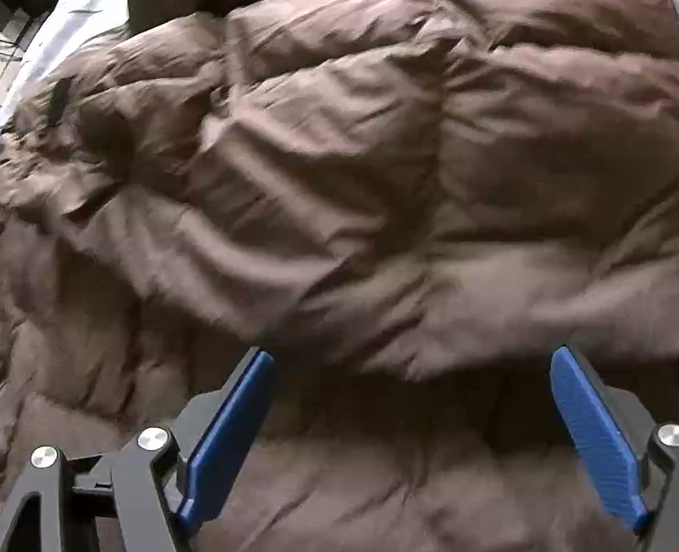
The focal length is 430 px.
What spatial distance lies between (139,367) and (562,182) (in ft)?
0.668

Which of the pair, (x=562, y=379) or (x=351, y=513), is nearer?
(x=562, y=379)

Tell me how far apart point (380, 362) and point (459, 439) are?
4.4 cm

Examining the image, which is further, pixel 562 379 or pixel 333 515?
pixel 333 515

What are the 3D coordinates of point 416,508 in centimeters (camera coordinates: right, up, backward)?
(2.6, -9.2, -14.7)

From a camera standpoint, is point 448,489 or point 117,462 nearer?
point 117,462

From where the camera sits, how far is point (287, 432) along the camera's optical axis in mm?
169

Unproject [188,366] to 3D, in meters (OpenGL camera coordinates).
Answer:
(-0.070, -0.042, -0.184)

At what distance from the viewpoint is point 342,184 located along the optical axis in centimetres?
14.9

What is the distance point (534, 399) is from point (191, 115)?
0.618ft

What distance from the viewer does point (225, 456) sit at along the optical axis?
0.285ft

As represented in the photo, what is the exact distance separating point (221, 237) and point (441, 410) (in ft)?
0.356

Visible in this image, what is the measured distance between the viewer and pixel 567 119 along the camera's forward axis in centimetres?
12.2

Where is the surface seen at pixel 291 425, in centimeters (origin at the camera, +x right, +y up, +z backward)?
(-2.1, -6.2, -17.0)

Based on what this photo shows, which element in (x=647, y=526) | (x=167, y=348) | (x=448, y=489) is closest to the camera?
(x=647, y=526)

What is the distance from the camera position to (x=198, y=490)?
7.3 centimetres

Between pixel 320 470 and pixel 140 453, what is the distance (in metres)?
0.102

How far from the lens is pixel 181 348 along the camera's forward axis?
0.613 ft

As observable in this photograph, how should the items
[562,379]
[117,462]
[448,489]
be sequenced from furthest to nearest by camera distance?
1. [448,489]
2. [562,379]
3. [117,462]

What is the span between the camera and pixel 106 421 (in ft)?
0.637

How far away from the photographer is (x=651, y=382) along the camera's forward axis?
0.128 m

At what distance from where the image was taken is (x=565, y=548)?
12.8cm
